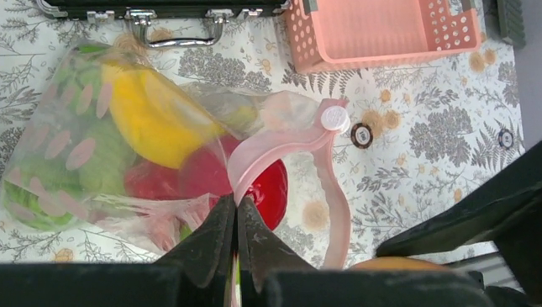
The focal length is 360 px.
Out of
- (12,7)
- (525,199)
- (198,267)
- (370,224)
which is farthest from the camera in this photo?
(370,224)

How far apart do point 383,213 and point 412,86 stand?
21.8 cm

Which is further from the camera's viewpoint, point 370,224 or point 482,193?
point 370,224

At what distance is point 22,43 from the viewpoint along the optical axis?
0.37 meters

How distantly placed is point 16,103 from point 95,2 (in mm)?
137

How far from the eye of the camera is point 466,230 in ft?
0.64

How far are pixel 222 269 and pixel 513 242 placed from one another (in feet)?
0.66

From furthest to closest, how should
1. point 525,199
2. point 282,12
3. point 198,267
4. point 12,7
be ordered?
point 282,12
point 12,7
point 525,199
point 198,267

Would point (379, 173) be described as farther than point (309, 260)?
Yes

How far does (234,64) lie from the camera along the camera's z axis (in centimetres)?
47.9

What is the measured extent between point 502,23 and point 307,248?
578 mm

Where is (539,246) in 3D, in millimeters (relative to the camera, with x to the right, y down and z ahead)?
(139, 48, 198)

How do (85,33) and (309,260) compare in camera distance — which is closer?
(85,33)

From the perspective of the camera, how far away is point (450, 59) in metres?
0.67

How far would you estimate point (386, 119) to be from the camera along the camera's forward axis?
23.22 inches

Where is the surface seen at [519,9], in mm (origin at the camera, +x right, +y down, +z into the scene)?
(495, -287, 763)

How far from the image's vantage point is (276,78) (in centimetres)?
50.6

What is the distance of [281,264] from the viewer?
80mm

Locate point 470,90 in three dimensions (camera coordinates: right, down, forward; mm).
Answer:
(360, -114, 684)

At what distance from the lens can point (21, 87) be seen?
0.36 metres

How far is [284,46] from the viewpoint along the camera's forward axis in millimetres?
516

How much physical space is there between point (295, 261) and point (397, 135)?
0.55 metres

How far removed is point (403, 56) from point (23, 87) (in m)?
0.47
